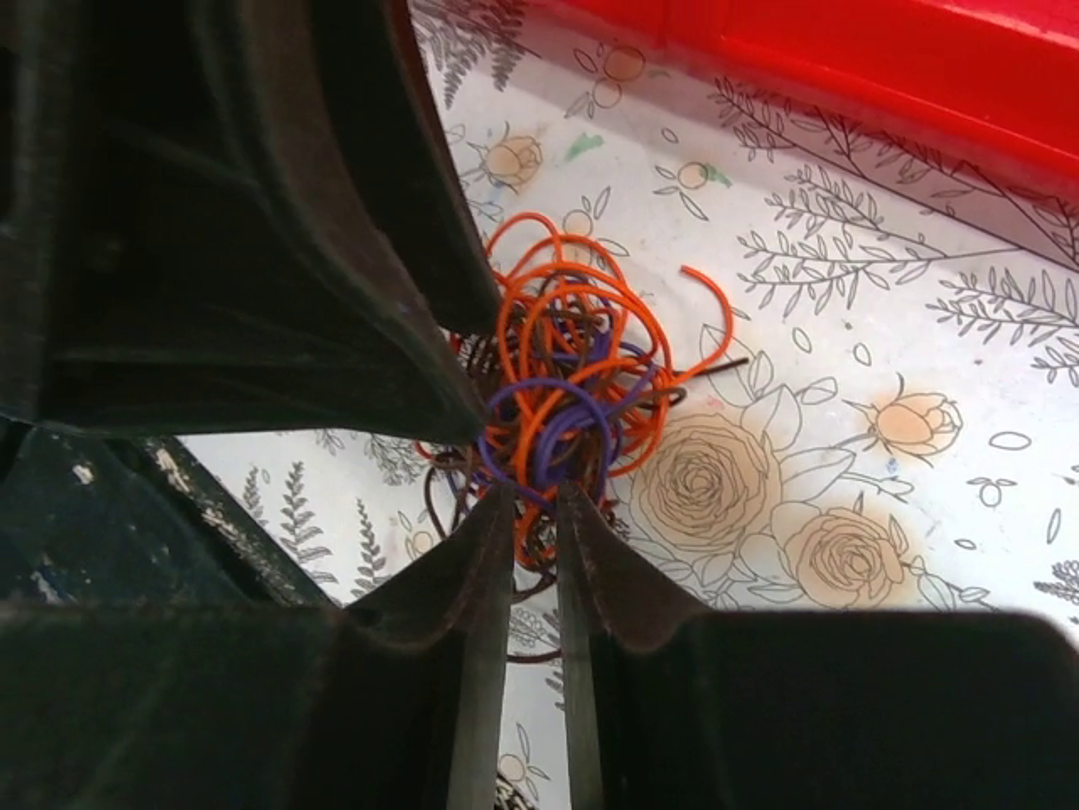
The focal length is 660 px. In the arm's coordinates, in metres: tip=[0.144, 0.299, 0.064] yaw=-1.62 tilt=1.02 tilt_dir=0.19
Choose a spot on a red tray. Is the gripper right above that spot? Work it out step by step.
Red tray: pixel (968, 76)
Going straight down, the gripper lands at: (548, 496)
Offset right in the picture ~ 0.092 m
Offset up in the picture ~ 0.087 m
Picture right, in the arm's axes = (cos(yaw), sin(yaw)) = (cos(-1.62), sin(-1.62)) = (-0.049, -0.999)
Picture up, in the arm's axes = (-sin(yaw), cos(yaw)) = (0.999, -0.049)
Move = offset right * picture right + offset up * picture up = 0.092 * (-0.049, -0.999) + 0.087 * (0.999, -0.049) = (0.082, -0.096) m
Target = tip + move = (0.144, 0.299) + (0.082, -0.096) = (0.226, 0.203) m
Length of the move = sqrt(0.082**2 + (-0.096)**2) = 0.126 m
Lined up (within 0.02 m)? 0.126 >= 0.02, so no
